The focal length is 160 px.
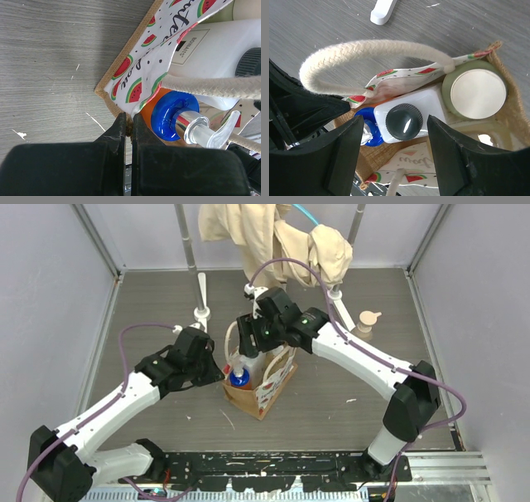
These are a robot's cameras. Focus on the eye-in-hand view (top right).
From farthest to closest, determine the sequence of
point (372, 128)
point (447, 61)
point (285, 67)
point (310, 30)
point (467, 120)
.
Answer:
point (285, 67), point (310, 30), point (372, 128), point (467, 120), point (447, 61)

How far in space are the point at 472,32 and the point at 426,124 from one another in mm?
210

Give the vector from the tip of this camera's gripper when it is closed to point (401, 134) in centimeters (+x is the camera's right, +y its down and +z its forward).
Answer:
(0.6, 1.5, 0.3)

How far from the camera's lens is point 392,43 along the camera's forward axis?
90 mm

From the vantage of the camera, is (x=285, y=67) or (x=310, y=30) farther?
(x=285, y=67)

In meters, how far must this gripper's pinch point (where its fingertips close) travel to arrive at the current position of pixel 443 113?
0.052

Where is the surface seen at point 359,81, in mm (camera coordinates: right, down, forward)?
(-87, -42, 368)

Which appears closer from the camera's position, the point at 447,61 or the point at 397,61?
the point at 447,61

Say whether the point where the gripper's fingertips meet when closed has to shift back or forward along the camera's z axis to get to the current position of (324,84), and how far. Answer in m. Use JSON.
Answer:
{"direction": "back", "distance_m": 0.027}

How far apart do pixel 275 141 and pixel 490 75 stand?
0.220 m

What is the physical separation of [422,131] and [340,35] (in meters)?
0.313

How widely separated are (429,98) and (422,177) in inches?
4.38

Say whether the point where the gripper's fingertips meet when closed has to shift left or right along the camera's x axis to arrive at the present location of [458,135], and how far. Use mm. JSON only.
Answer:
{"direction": "right", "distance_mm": 38}

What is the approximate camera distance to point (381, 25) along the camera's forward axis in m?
0.330

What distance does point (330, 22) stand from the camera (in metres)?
0.370

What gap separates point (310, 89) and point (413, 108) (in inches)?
3.49

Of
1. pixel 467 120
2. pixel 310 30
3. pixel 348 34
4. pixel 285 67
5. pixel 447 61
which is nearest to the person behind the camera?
pixel 447 61

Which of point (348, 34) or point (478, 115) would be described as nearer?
point (478, 115)

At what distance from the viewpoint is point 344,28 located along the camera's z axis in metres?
0.360

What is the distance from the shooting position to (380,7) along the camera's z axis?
30.4 cm

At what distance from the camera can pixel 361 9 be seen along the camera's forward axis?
33.9 centimetres

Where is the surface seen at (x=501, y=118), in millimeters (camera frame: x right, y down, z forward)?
(114, 21, 174)

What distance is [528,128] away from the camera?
146 mm

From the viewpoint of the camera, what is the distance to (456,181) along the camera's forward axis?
78 mm

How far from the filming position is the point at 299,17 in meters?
0.398

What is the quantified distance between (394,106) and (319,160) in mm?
95

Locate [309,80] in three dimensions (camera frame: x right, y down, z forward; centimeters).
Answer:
(-5.1, -1.1, 9.3)
